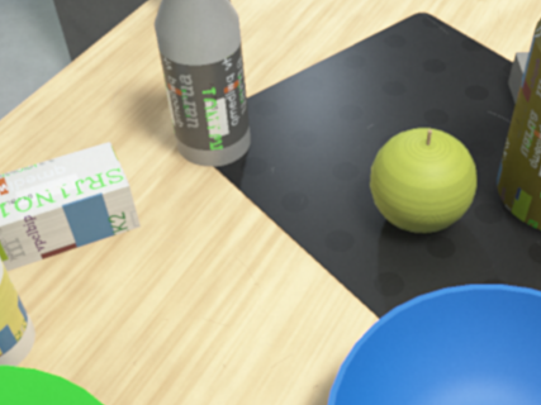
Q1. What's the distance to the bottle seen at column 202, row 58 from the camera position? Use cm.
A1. 45.3 centimeters.

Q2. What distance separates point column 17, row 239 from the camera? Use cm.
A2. 44.8 centimeters.

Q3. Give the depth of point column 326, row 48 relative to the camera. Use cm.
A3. 61.2 centimeters.

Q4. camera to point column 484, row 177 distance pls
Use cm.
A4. 49.7 centimeters.

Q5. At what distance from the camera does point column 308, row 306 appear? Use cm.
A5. 43.2 centimeters.

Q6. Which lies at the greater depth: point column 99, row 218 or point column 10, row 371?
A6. Point column 99, row 218.

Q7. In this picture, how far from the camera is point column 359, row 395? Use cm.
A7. 35.3 centimeters.

